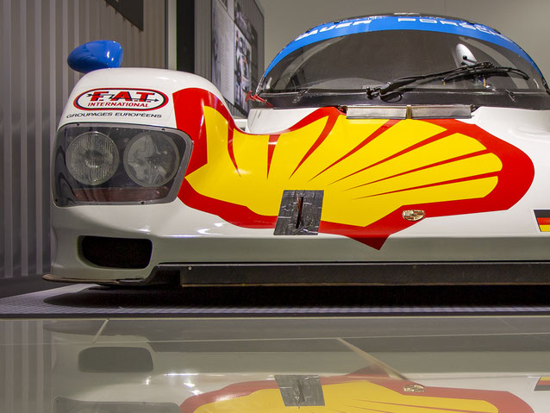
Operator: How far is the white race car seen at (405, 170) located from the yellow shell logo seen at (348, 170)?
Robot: 0.5 ft
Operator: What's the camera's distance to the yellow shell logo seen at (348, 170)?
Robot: 8.2 ft
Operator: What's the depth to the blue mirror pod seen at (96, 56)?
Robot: 9.2 ft
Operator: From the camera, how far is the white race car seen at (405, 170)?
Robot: 8.2 ft
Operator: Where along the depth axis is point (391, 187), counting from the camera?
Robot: 8.1 ft
